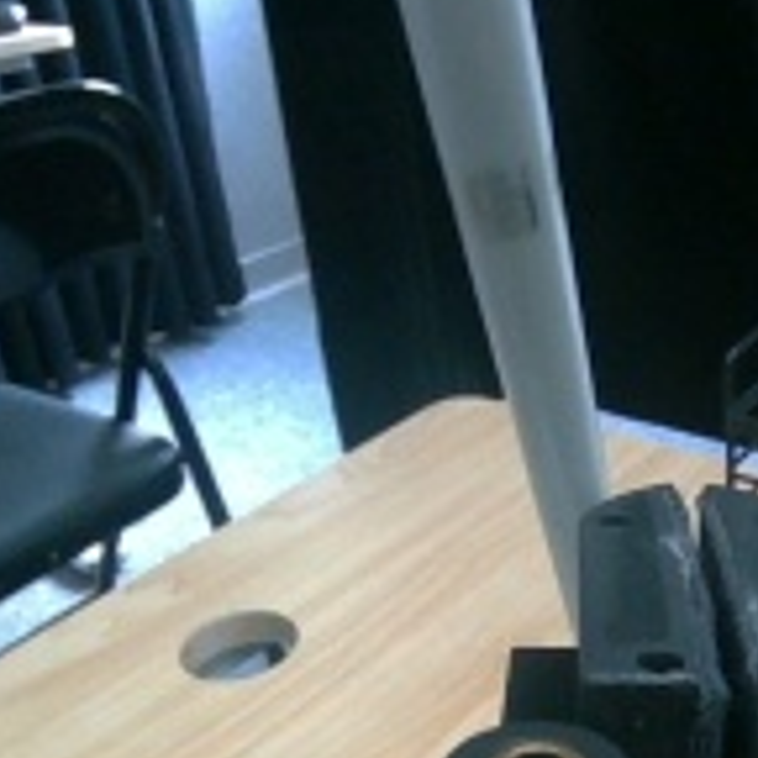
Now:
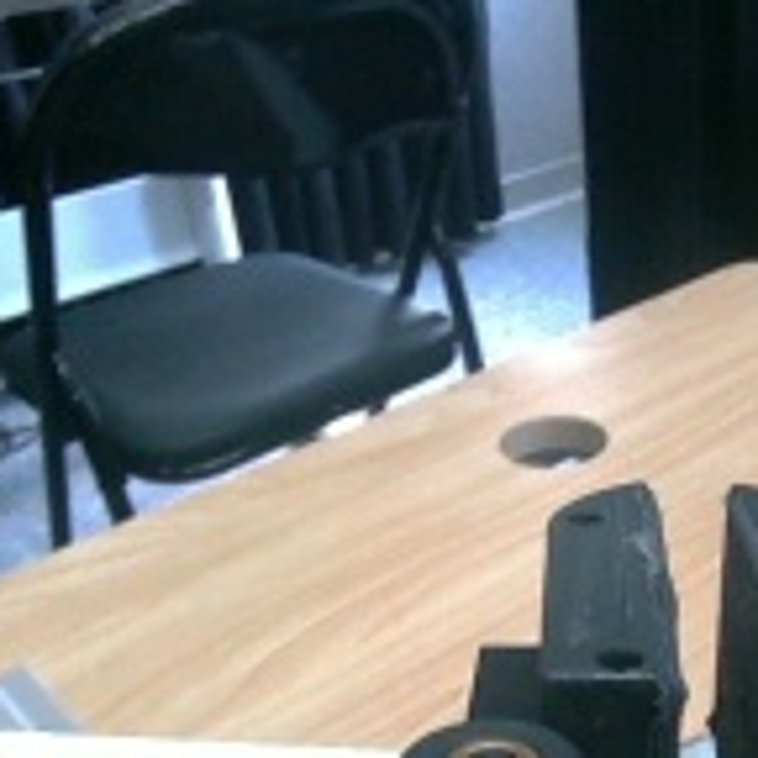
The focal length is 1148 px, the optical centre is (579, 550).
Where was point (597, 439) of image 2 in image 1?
[288, 634]
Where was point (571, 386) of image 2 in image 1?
[260, 572]
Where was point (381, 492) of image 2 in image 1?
[46, 731]
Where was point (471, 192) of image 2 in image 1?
[206, 276]
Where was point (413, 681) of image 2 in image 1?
out of view
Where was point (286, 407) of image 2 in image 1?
out of view
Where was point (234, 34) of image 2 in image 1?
out of view
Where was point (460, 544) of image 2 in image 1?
out of view
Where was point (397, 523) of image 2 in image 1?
out of view
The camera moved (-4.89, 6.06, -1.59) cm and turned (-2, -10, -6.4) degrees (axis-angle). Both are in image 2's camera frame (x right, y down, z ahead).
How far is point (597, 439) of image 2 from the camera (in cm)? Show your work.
Same point in image 1: (288, 634)
Lens distortion: small
Corrected for the turn = (288, 634) rotated by (2, 10, 6.4) degrees = (489, 571)
Parallax in y = 571 - 439 = 132 px
Pixels from centre = 571 - 550 = 21 px
Depth = (focal length * move down - pixels from centre * move ahead) / parallax = (1148 * 6.06 - 21 * (-1.59)) / 132 = (6956.88 - (-33.39)) / 132 = 6990.27 / 132 = 53.0 cm
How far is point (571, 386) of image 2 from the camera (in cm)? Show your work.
Same point in image 1: (260, 572)
Lens distortion: small
Corrected for the turn = (260, 572) rotated by (2, 10, 6.4) degrees = (469, 508)
Parallax in y = 508 - 386 = 122 px
Pixels from centre = 508 - 550 = -42 px
Depth = (focal length * move down - pixels from centre * move ahead) / parallax = (1148 * 6.06 - (-42) * (-1.59)) / 122 = (6956.88 - 66.78) / 122 = 6890.1 / 122 = 56.5 cm
